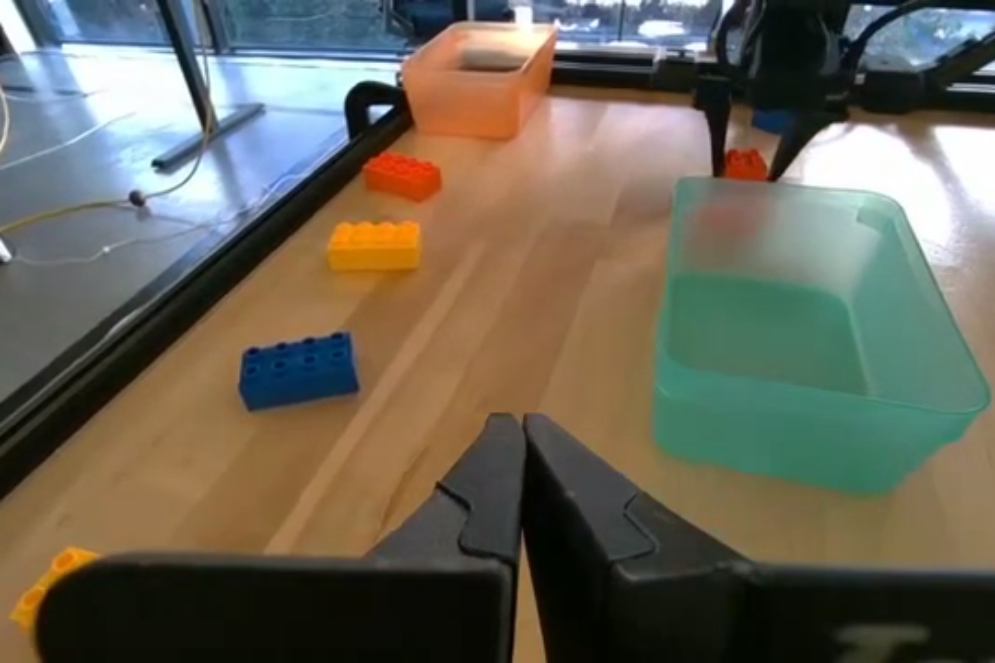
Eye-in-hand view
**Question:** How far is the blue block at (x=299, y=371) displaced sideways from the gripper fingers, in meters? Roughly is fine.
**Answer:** left: 0.10

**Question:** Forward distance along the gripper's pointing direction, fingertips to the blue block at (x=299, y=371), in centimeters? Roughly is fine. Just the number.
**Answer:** 21

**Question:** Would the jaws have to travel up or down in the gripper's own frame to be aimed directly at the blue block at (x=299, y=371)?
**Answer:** down

